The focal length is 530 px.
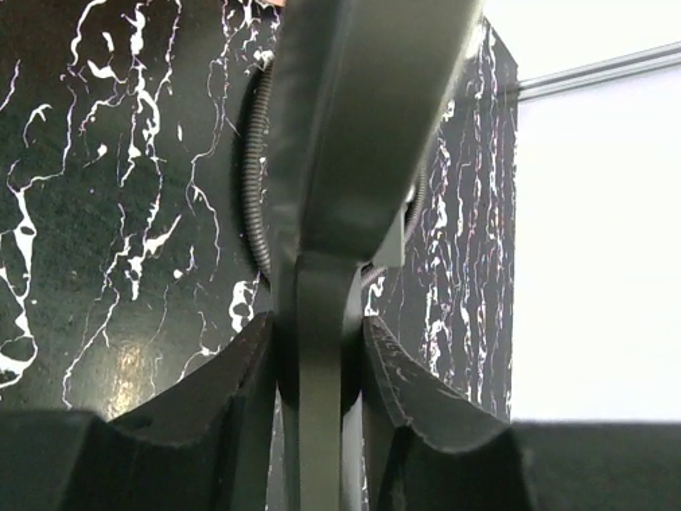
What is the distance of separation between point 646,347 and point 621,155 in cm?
30.9

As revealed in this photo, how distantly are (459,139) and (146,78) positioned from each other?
479 mm

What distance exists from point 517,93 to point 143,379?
82.0 cm

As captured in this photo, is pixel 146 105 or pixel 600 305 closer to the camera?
pixel 146 105

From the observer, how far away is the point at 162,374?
13.01 inches

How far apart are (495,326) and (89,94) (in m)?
0.64

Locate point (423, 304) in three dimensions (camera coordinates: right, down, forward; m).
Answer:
(0.095, 0.056, 0.606)

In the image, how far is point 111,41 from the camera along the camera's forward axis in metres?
0.31

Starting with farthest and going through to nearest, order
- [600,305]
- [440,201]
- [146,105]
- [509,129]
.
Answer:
[509,129] → [600,305] → [440,201] → [146,105]

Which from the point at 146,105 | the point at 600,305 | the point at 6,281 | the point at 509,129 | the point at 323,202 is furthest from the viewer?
the point at 509,129

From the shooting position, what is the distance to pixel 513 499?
0.04m

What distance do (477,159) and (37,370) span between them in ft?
2.08

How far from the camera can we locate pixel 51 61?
284 mm

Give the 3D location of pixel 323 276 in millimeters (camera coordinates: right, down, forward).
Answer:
(-3, 4, 105)

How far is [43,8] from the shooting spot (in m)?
0.28

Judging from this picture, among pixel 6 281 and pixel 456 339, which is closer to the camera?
pixel 6 281

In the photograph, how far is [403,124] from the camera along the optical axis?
83mm

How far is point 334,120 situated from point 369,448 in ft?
0.21

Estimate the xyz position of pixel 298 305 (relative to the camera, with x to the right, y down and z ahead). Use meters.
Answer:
(-0.009, 0.010, 0.108)

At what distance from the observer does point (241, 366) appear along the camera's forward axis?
9.9 centimetres

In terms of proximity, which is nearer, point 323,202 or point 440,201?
point 323,202

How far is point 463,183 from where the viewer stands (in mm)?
714

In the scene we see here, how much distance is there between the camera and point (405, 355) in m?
0.11
